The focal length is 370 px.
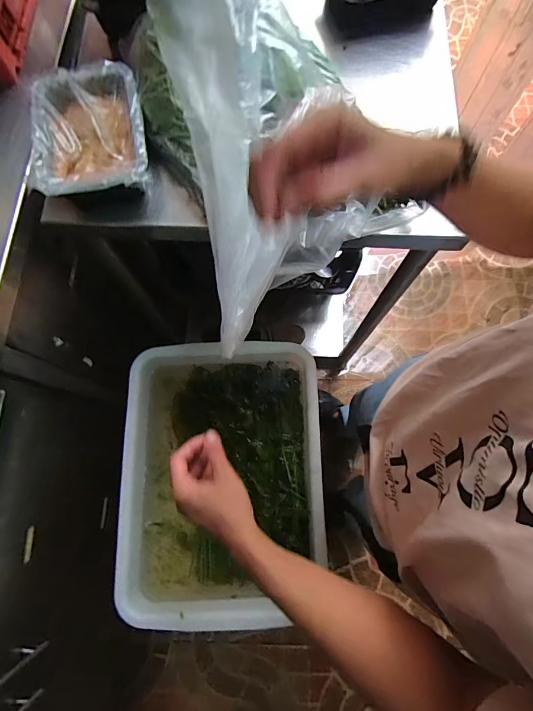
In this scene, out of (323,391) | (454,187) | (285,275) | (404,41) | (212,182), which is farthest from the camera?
(323,391)

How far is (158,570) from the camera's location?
714 mm

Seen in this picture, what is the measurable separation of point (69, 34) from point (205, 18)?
1.198ft

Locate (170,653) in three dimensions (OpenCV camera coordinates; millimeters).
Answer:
(-264, 818, 1010)

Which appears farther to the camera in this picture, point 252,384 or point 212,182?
point 252,384

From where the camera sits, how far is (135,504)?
25.67 inches

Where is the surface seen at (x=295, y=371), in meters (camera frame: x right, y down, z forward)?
(0.060, 0.034, 0.768)

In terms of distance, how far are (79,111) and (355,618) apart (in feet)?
2.198

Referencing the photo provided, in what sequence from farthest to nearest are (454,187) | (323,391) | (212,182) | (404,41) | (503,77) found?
(323,391) > (503,77) > (404,41) > (212,182) > (454,187)

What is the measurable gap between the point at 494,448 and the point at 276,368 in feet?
1.866

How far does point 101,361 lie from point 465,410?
75.0 cm

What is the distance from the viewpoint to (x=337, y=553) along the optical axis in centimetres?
114.1

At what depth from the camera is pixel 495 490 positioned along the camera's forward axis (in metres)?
0.203

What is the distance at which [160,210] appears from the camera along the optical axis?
0.519 m

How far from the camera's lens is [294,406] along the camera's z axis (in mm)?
747

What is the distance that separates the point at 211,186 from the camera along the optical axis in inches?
15.47

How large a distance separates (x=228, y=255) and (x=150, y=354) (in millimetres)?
396

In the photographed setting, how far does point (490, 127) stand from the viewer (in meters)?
0.826

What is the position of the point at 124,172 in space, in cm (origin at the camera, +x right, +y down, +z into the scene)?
(-17.5, -22.7, 45.4)

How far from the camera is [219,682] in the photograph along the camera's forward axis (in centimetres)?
101.1

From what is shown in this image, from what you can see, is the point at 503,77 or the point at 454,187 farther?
the point at 503,77

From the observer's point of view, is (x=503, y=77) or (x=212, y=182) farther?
(x=503, y=77)

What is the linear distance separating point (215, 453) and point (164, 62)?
475mm
